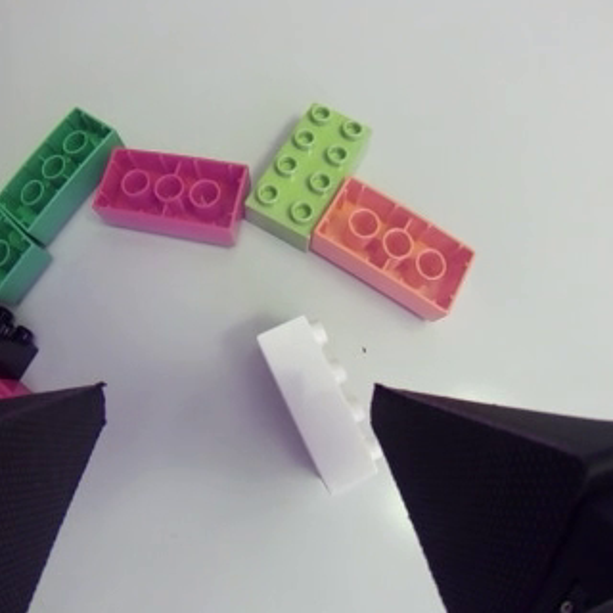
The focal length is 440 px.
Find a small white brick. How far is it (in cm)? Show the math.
Pixel: (317, 403)
Edge pixels: (291, 417), (343, 393)
Size in pixels = sqrt((343 - 291)^2 + (417 - 393)^2) = 57 px
True size ≈ 2.0 cm
Distance from the camera = focal length * true size / size in pixels = 440 * 2.0 / 57 = 15.4 cm
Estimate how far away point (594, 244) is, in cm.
18.0
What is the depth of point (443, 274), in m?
0.166
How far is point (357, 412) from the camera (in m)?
0.146
